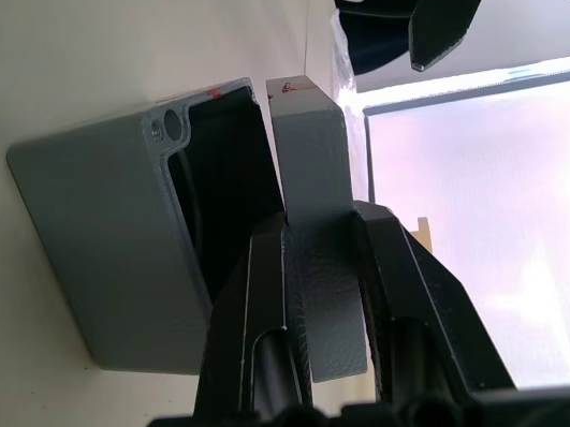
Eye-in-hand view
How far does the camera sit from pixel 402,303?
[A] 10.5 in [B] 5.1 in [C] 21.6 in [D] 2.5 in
D
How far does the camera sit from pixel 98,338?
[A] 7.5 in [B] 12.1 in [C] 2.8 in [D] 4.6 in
D
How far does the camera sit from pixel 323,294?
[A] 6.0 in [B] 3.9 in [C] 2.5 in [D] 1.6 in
B
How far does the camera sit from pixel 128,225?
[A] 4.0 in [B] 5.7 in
A
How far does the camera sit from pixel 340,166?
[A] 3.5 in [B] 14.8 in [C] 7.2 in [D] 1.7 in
A
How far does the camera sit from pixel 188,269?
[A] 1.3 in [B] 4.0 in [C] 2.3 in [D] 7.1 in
B
